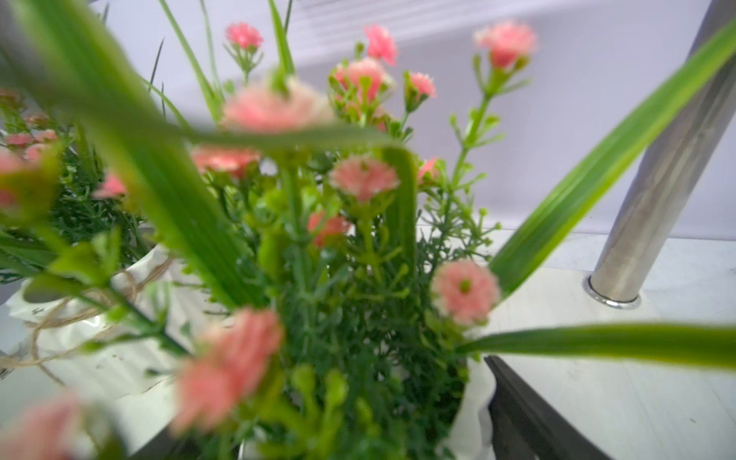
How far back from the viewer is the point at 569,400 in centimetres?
14.0

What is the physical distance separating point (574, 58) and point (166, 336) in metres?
0.39

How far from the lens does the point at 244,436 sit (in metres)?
0.06

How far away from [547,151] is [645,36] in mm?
120

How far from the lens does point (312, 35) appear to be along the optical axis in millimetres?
341

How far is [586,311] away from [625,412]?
0.06 m

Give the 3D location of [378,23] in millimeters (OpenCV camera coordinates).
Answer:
(18, -227, 310)

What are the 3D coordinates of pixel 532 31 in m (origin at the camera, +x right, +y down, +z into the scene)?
(0.178, -0.190, 0.271)

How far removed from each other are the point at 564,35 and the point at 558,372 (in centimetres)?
30.2

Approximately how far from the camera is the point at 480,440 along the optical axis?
7.0 centimetres

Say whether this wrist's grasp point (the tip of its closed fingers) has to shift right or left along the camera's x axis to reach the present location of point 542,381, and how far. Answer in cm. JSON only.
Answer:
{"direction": "right", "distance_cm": 10.3}

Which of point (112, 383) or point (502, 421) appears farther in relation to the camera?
point (112, 383)

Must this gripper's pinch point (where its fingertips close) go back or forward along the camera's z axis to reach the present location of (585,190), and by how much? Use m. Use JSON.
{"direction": "back", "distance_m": 0.030}

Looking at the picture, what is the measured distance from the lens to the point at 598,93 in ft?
0.92

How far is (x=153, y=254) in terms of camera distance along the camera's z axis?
0.17 meters

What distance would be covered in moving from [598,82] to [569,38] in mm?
55

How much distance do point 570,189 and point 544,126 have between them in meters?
0.31

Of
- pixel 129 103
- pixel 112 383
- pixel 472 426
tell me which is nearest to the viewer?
pixel 129 103

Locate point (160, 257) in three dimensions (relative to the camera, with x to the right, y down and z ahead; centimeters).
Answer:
(-13.7, 2.1, 17.5)

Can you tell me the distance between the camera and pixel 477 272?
66 mm

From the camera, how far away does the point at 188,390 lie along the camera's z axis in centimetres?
4.5

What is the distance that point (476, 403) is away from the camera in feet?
0.24

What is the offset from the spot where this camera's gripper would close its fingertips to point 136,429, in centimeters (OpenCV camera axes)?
(-14.2, 6.8, 6.5)

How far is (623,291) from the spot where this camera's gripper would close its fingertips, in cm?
19.2

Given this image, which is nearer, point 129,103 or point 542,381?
point 129,103

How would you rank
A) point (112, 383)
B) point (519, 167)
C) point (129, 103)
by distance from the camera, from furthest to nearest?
point (519, 167) > point (112, 383) > point (129, 103)
